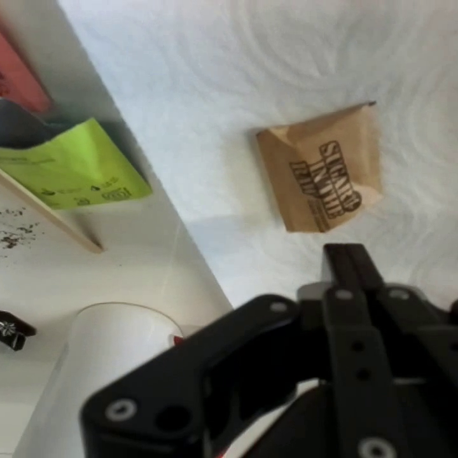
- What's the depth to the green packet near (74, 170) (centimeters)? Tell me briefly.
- About 18.4 cm.
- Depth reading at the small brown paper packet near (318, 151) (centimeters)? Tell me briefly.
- Its depth is about 17.8 cm.
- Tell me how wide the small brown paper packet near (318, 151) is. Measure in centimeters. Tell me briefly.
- The small brown paper packet near (318, 151): about 4.4 cm.
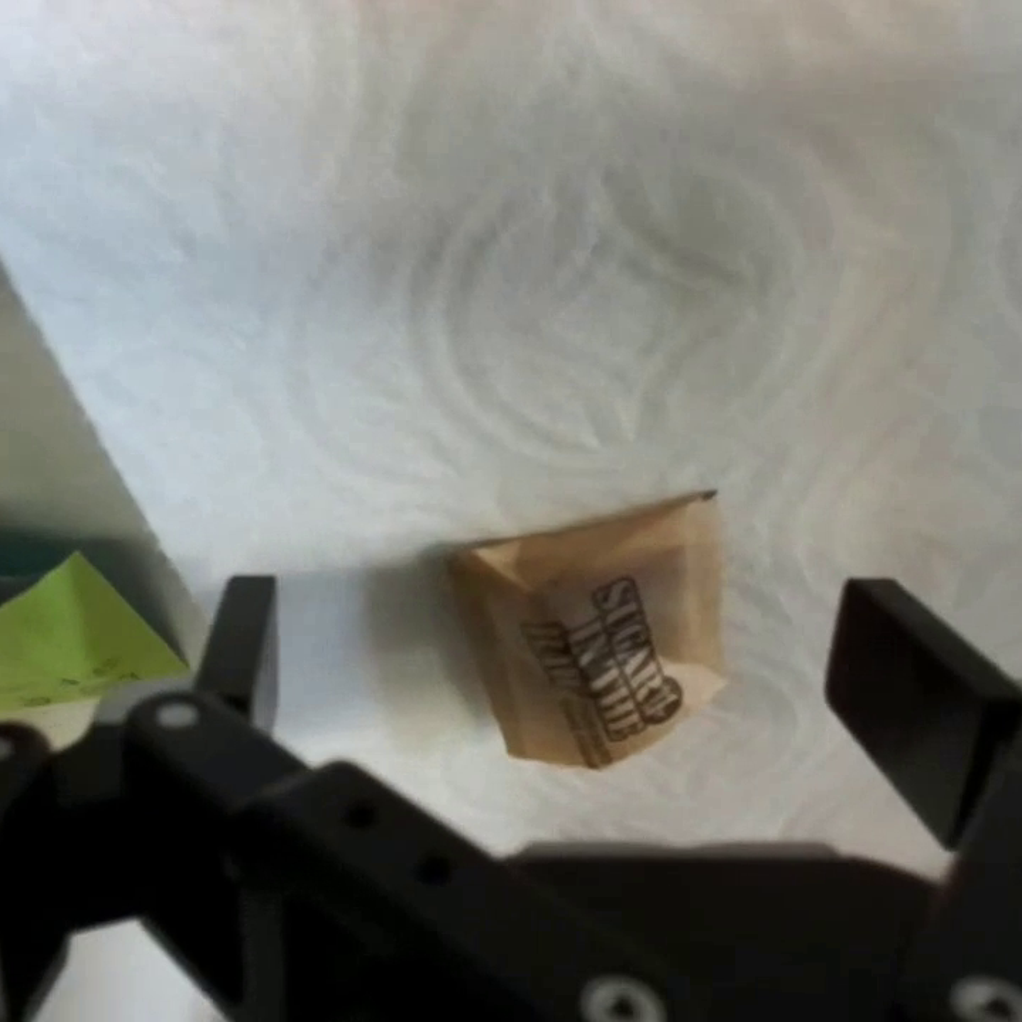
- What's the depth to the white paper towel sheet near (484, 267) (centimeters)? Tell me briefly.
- About 14.6 cm.
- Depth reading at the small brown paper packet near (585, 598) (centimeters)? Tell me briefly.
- Its depth is about 17.3 cm.
